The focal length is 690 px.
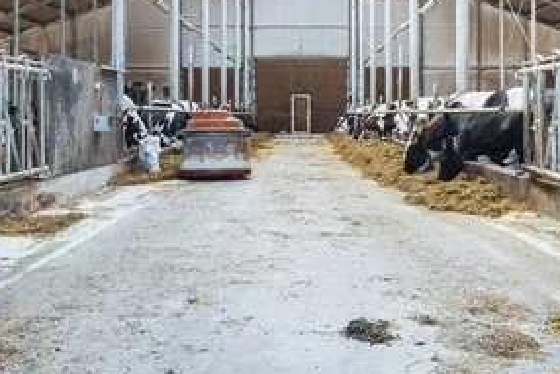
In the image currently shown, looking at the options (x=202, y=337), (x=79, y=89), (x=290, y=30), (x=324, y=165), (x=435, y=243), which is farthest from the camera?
(x=290, y=30)

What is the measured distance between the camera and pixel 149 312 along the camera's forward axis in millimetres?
3448

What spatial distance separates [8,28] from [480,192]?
2770 cm

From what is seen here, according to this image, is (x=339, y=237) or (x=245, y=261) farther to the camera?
(x=339, y=237)

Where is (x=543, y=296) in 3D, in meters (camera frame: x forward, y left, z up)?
(3.63, -1.37, -0.57)

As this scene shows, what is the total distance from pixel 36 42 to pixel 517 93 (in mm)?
26426

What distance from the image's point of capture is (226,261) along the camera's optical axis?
456cm

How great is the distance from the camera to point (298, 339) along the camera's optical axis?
299cm

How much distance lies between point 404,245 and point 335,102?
26687mm

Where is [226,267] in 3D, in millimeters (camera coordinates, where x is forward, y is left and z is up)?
(4396, 329, -488)

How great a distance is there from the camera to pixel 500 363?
8.83 ft

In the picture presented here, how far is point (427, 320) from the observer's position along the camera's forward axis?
3237 mm

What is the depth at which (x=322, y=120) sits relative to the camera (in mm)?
31716

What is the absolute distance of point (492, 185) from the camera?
7923 millimetres

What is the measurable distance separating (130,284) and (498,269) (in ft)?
7.17

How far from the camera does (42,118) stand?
24.4 feet

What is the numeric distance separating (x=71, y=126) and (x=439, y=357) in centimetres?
665

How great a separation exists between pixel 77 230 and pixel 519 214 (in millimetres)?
3991

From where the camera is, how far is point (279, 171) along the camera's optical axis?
11.9m

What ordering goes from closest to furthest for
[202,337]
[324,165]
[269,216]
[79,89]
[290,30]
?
[202,337], [269,216], [79,89], [324,165], [290,30]

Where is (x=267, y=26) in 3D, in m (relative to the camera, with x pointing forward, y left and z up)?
(31.02, 0.58, 7.30)

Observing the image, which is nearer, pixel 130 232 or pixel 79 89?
pixel 130 232

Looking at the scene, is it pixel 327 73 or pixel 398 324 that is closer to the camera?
pixel 398 324
